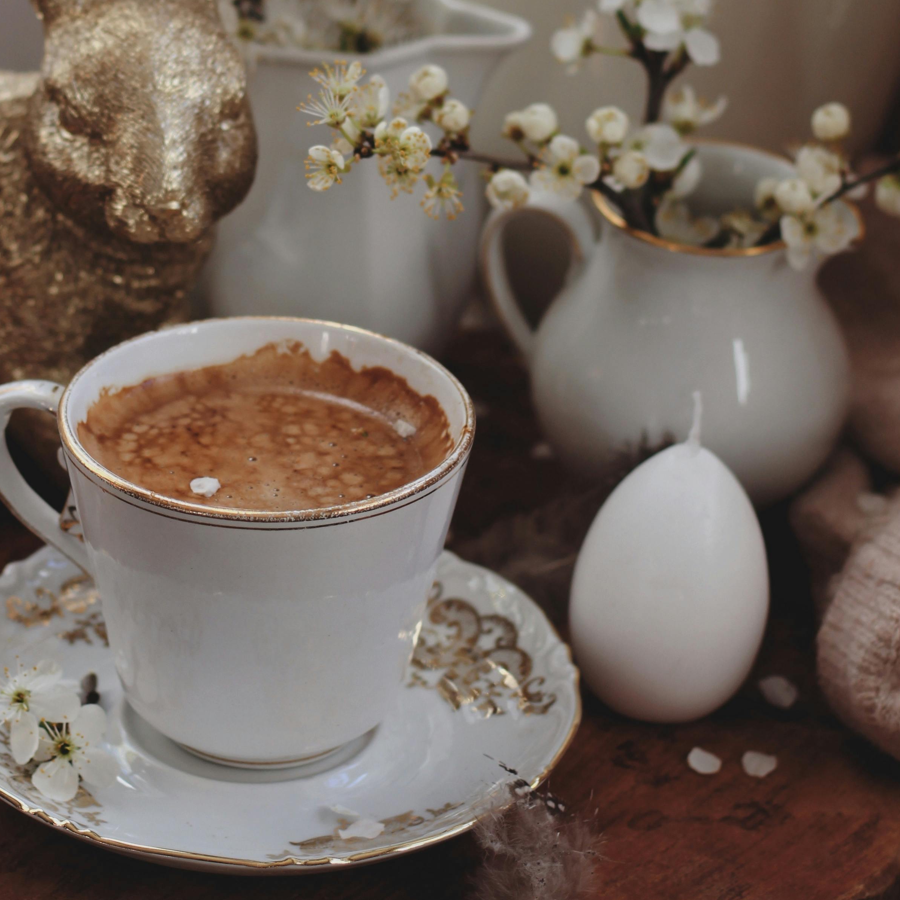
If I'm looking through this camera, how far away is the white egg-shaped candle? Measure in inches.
approximately 24.0 inches
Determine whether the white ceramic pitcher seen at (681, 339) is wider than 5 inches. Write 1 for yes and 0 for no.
0
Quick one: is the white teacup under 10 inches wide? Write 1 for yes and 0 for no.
1
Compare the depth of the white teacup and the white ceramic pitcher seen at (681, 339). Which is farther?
the white ceramic pitcher
